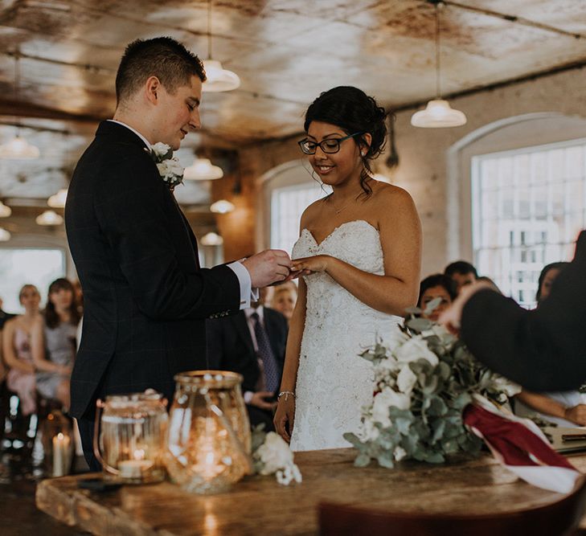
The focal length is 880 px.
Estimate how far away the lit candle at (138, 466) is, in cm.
169.0
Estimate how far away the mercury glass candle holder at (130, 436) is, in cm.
170.0
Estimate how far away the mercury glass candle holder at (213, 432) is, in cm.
165.8
